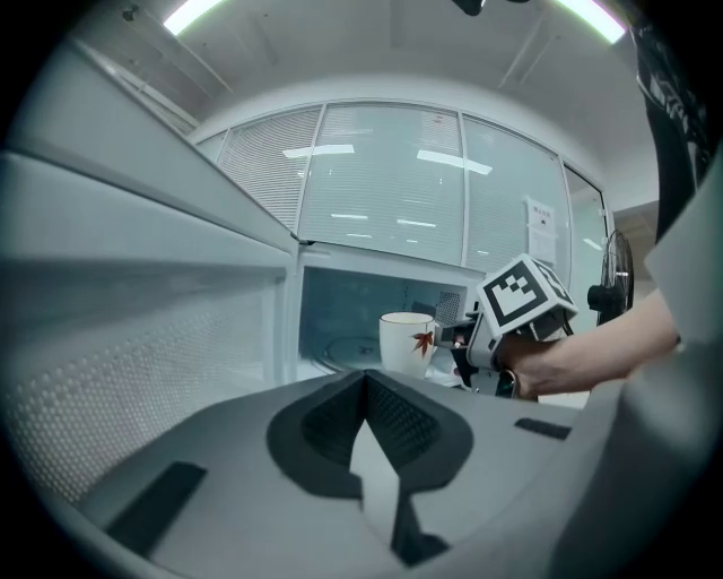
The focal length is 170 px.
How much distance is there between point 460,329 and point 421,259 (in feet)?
0.383

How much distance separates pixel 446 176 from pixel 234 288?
1.282 m

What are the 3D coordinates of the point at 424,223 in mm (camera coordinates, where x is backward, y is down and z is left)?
(-974, -397, -377)

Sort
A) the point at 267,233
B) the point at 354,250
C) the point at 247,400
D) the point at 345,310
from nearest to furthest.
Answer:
the point at 247,400
the point at 267,233
the point at 354,250
the point at 345,310

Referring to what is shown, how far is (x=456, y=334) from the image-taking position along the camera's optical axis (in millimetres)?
196

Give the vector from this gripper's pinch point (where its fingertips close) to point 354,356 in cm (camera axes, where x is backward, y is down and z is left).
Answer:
(-24.4, 9.6, 2.6)

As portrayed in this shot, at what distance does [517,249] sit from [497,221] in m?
0.246

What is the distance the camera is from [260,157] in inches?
42.26

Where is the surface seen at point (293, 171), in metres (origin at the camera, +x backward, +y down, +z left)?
(-1.048, -0.849, 0.504)

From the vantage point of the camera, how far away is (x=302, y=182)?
104.4 cm

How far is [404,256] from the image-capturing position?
244mm

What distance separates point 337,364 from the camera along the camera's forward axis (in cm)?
30.9

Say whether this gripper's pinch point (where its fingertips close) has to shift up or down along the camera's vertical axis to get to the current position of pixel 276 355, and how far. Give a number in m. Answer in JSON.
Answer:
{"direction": "down", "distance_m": 0.021}

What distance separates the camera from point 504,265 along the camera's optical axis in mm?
939

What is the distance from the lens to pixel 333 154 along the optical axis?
1.008 metres

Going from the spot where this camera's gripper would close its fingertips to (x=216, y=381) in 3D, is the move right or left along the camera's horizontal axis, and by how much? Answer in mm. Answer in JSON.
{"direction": "left", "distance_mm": 98}

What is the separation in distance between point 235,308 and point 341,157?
1.285 metres

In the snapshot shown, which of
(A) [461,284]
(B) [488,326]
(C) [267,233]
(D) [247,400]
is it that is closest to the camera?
(D) [247,400]

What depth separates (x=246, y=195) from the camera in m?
0.073

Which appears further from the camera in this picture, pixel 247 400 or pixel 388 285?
pixel 388 285

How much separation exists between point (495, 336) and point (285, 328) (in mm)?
216

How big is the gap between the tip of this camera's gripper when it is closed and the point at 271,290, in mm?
117

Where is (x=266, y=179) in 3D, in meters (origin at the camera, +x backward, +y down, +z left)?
(-1.075, -0.836, 0.740)

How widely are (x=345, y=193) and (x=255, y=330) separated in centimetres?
109.2

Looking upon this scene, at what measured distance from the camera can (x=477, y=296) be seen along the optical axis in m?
0.290

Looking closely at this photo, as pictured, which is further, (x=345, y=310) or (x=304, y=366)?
(x=345, y=310)

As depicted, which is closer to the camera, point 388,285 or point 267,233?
point 267,233
